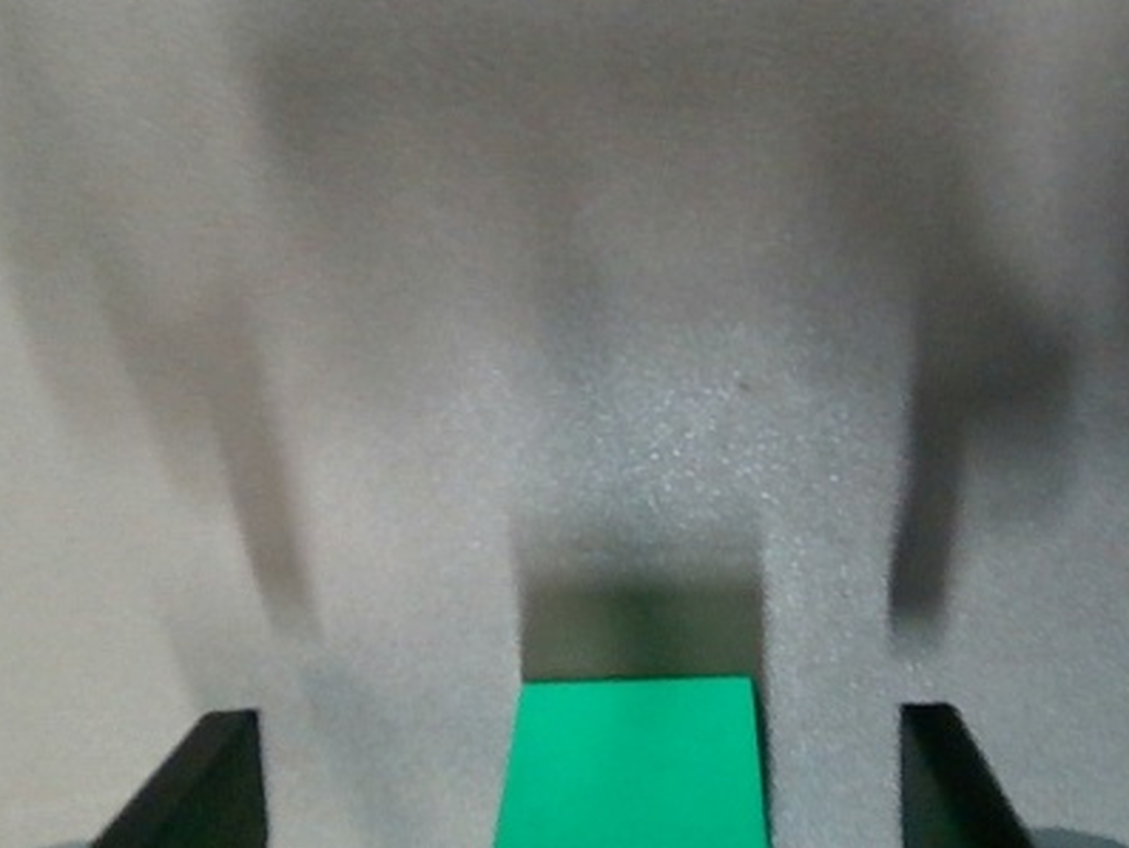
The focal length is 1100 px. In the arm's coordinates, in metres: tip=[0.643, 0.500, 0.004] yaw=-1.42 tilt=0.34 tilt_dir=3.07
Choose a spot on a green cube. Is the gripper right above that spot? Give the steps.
Green cube: at (629, 832)
Where the gripper would land: (582, 726)
Error right in the picture ~ 0.009 m
Error up in the picture ~ 0.009 m (as if seen from straight overhead; perspective puts the point's pixel below the landing spot)
Picture right, in the arm's axes = (cos(yaw), sin(yaw)) = (cos(-1.42), sin(-1.42)) = (0.150, -0.989)
Picture up, in the arm's axes = (-sin(yaw), cos(yaw)) = (0.989, 0.150)
Move = error right * picture right + error up * picture up = 0.009 * (0.150, -0.989) + 0.009 * (0.989, 0.150) = (0.010, -0.008) m
Goal = tip + move = (0.643, 0.500) + (0.010, -0.008) = (0.653, 0.492) m
Distance to move = sqrt(0.010**2 + (-0.008)**2) = 0.013 m
Lined up (within 0.02 m)? 0.013 < 0.02, so yes
